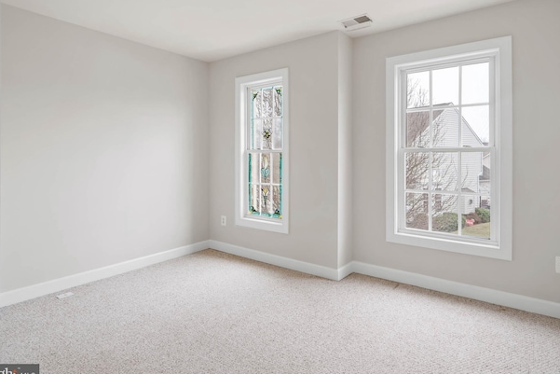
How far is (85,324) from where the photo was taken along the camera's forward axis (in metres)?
2.56

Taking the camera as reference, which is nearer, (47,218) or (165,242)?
(47,218)

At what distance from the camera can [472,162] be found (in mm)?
3160

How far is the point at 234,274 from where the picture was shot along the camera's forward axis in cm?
368

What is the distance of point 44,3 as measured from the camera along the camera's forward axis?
281cm

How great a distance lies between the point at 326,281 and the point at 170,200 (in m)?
2.07

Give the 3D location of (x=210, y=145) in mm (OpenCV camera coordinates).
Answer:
(-933, -559, 4652)

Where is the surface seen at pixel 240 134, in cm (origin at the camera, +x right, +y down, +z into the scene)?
(-49, -64, 432)

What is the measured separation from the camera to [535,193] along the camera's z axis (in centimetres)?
283

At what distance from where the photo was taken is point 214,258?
4.23 m

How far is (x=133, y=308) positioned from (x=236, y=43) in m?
2.84

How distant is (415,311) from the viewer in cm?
284

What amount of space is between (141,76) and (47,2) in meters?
1.12

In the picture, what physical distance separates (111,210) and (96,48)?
1.63 m

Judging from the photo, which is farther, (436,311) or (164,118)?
(164,118)

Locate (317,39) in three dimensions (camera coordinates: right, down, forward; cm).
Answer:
(38, -150, 359)

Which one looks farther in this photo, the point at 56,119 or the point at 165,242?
the point at 165,242

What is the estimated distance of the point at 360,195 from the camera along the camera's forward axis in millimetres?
3717

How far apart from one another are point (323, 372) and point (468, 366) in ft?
2.82

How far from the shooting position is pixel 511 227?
9.56 ft

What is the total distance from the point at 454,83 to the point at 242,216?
2.70m
